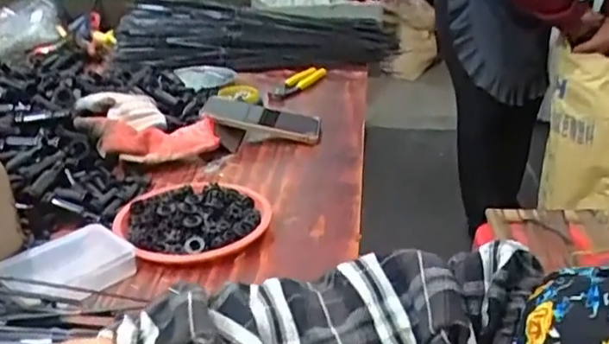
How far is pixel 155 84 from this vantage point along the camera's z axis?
945 mm

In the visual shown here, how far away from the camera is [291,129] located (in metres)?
0.85

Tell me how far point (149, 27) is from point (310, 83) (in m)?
0.39

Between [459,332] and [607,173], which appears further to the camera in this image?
[607,173]

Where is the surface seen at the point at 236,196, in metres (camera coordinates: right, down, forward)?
(-0.073, 0.026, 0.669)

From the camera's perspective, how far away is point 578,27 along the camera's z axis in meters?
1.41

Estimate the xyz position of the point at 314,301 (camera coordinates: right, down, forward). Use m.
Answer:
(0.005, 0.065, 0.312)

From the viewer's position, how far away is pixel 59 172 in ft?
2.30

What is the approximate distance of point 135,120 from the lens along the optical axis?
32.83 inches

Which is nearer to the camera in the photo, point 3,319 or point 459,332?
point 459,332

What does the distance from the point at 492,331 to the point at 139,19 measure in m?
1.09

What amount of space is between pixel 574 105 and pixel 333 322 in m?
1.32

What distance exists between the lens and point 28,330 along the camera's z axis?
483 mm

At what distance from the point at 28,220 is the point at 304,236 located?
0.29m

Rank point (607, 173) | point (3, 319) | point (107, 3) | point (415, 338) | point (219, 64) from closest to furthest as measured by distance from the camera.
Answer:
point (415, 338), point (3, 319), point (219, 64), point (107, 3), point (607, 173)

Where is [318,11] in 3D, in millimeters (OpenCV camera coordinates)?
(24, -274, 1068)

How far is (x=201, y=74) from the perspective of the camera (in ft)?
3.60

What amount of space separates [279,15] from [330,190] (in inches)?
21.31

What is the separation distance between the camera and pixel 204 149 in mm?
785

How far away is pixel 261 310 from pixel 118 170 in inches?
20.13

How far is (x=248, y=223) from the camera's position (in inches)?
24.23

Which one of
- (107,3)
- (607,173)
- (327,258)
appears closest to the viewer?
(327,258)

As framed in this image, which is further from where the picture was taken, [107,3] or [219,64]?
[107,3]
